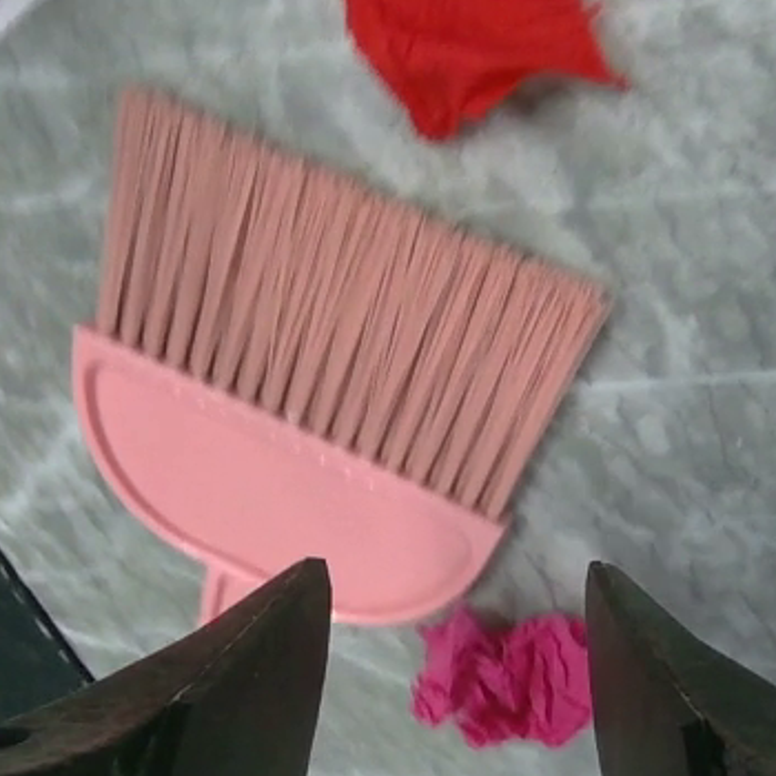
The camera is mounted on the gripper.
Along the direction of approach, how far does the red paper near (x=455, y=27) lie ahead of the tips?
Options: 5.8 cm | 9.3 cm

9.3 cm

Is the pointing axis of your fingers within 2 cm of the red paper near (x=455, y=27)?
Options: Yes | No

No

